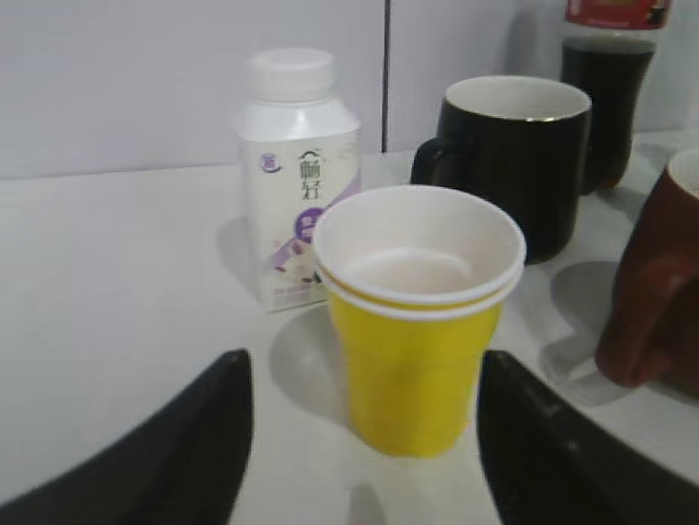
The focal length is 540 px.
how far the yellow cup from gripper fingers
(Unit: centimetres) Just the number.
4.0

